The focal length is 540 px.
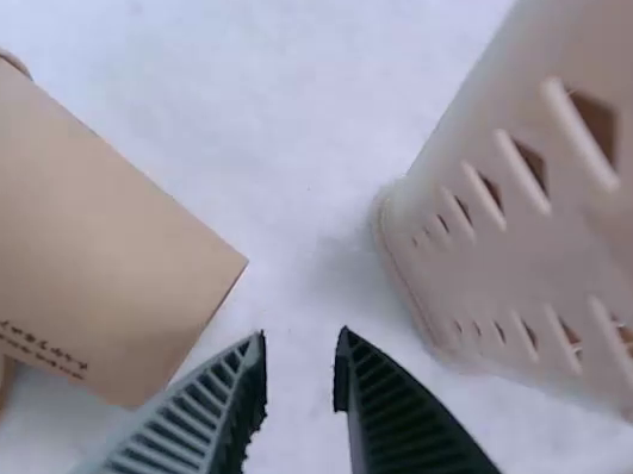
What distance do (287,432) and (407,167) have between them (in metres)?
0.095

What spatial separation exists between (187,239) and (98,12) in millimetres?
97

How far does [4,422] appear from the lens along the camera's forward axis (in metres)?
0.170

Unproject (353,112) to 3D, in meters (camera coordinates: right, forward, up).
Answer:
(0.012, 0.183, 0.042)

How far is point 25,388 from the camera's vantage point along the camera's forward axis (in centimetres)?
17.1

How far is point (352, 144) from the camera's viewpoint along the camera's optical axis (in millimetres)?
182

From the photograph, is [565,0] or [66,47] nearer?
[565,0]

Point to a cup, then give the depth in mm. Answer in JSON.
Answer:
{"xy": [48, 230], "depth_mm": 118}

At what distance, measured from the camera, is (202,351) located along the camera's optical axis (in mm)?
174

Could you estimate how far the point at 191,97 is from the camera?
0.180m

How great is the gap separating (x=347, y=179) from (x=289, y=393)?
73mm

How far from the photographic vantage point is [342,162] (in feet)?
0.596

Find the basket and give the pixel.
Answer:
[547, 205]

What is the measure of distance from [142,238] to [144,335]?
2.3 cm

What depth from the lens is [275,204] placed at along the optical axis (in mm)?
179

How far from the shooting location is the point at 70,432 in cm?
17.1

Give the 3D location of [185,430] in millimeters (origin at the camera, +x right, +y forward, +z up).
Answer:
(-24, 99, -36)

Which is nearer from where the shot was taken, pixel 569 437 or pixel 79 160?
pixel 79 160

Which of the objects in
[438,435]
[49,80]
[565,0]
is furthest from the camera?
[49,80]
